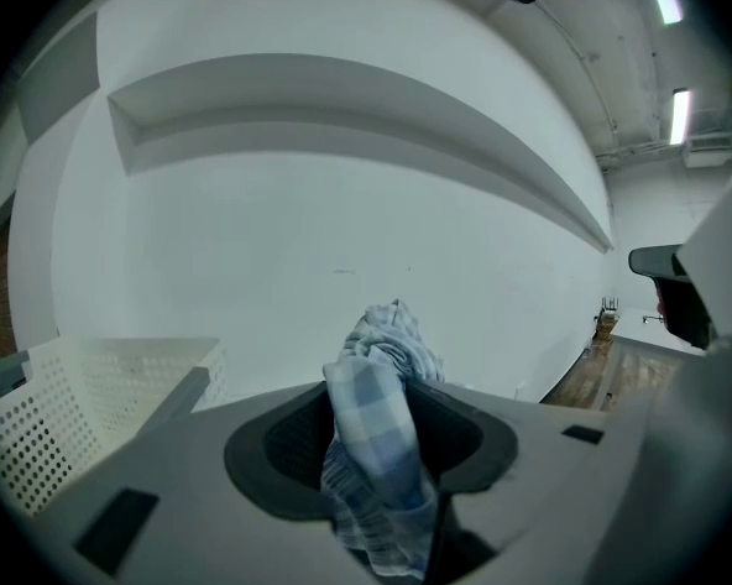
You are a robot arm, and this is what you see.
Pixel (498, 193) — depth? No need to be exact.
approximately 579 millimeters

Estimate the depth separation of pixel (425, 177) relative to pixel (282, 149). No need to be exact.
approximately 128 millimeters

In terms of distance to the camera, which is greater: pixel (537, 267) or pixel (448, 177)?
pixel (537, 267)

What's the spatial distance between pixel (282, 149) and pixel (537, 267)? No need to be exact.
approximately 1117 millimeters

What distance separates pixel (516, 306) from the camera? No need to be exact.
approximately 680 millimeters

